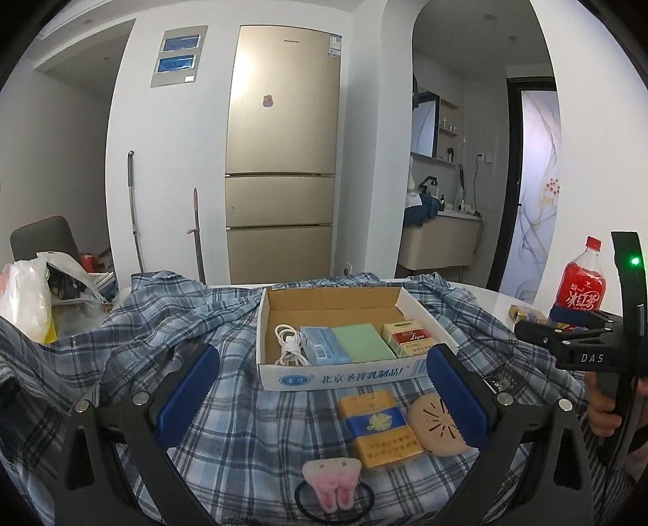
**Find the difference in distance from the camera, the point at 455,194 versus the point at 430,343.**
roughly 5.7 ft

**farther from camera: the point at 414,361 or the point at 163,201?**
the point at 163,201

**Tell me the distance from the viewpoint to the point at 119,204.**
roughly 4.0 ft

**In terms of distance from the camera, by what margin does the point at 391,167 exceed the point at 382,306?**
roughly 2.9 ft

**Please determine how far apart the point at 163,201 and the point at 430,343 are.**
roughly 5.5 ft

